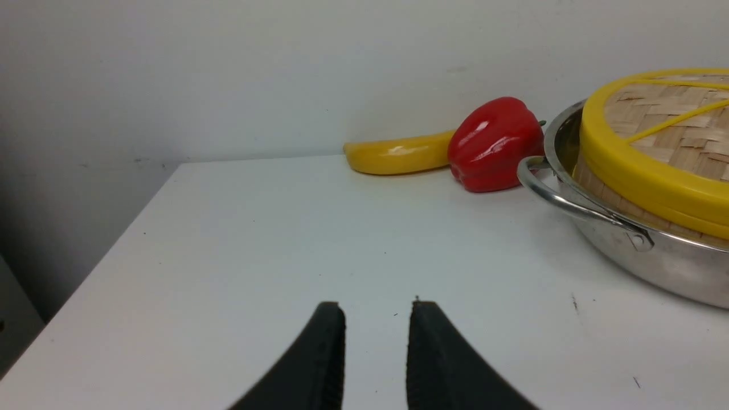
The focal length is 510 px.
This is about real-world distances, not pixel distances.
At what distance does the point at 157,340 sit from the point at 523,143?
0.349 meters

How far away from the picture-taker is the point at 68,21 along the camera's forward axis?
547 millimetres

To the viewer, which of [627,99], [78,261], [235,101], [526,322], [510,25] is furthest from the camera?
[78,261]

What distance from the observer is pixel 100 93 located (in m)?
0.591

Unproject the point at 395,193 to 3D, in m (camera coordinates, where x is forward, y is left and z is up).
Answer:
(0.520, -0.028, 0.018)

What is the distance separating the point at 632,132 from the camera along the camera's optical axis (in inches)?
14.32

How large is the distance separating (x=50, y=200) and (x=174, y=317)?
416 millimetres

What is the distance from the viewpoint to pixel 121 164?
64.7 cm

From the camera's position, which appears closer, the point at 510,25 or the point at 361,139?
the point at 510,25

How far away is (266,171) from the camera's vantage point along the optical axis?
1.930ft

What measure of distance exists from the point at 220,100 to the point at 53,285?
0.440 meters

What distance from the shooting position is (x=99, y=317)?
0.402 metres

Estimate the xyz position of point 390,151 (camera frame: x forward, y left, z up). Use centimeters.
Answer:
(53.4, -2.5, 6.3)

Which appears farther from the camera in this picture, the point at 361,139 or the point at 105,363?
the point at 361,139

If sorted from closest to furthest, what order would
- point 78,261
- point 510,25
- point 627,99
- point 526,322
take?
point 526,322
point 627,99
point 510,25
point 78,261

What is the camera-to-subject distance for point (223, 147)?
62.1 centimetres

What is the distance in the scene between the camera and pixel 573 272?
39.6 cm

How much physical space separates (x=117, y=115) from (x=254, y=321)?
36.5cm

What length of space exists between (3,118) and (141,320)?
1.316 ft

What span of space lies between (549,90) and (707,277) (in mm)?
286

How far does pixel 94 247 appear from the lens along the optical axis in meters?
0.734

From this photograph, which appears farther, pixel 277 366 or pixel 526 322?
pixel 526 322

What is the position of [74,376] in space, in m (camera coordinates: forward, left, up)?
(0.352, 0.200, -0.112)
